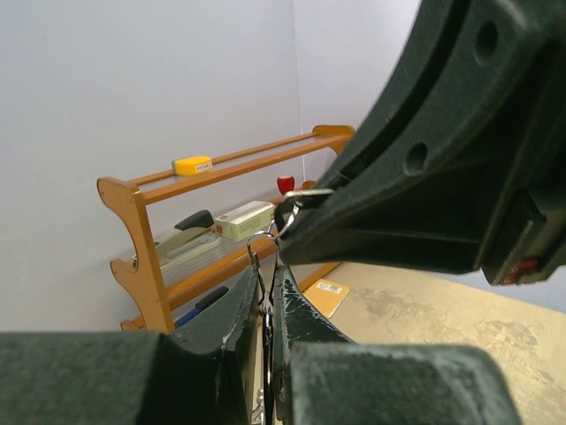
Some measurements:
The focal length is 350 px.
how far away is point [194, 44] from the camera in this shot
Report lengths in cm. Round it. Estimated at 64 centimeters.
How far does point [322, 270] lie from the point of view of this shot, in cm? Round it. Maybe 75 centimeters.
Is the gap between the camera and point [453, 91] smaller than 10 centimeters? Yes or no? Yes
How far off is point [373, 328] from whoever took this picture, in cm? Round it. Point [373, 328] sits about 59 centimeters away.
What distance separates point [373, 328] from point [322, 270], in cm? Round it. Estimated: 19 centimeters.
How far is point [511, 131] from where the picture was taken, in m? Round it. Around 0.08 meters.
